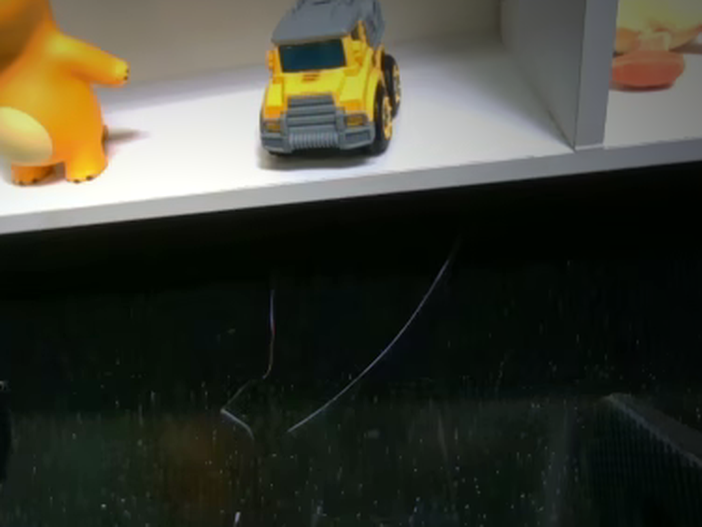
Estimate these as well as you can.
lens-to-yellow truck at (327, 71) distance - 11.2 in
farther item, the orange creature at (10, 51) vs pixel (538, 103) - pixel (538, 103)
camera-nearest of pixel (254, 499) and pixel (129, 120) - pixel (254, 499)
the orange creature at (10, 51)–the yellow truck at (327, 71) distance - 6.3 in
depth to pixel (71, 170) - 12.8 in
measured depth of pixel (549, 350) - 12.3 in
